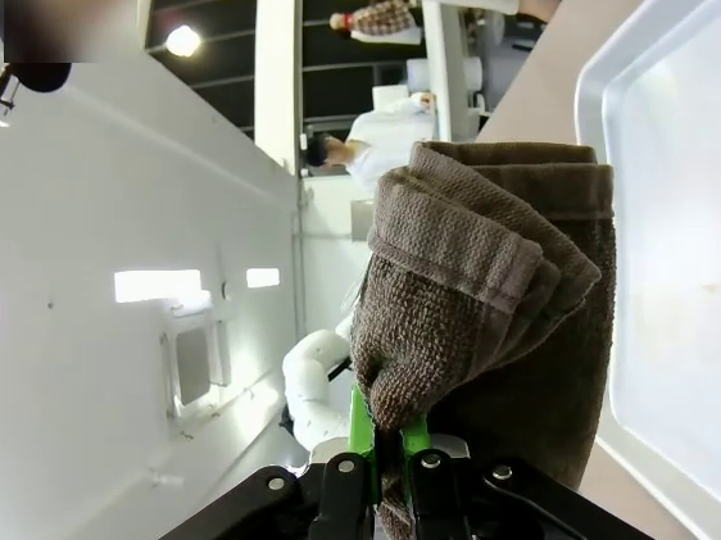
### Does the gap between the lens and the brown towel @ (499, 300) exceed 5.8 centimeters?
Options: No | Yes
Yes

### How much farther from the viewer is point (302, 180) than point (512, 371)?
Options: 940.6 centimeters | 587.9 centimeters | 367.4 centimeters | 1505.1 centimeters
587.9 centimeters

### What distance is point (317, 503) from the camera at?
Options: 4.7 centimeters | 9.3 centimeters
9.3 centimeters

### What's the as-the-crow-flies distance from the brown towel @ (499, 300) to point (512, 371)?
Options: 3.4 centimeters | 6.5 centimeters
3.4 centimeters

### Would you say point (656, 178) is behind point (134, 172), depth-wise, from the camera's view?
Options: No | Yes
No

### Please tell me whether point (543, 400) or point (270, 219) is farther from the camera.
Options: point (270, 219) | point (543, 400)
point (270, 219)

### what's the real distance point (302, 180) to point (317, 503)
Options: 990.1 centimeters | 608.5 centimeters | 374.0 centimeters
608.5 centimeters

### Using depth, how far is point (134, 172) from point (543, 400)?
Options: 66.3 centimeters | 140.4 centimeters | 297.3 centimeters | 629.5 centimeters
297.3 centimeters

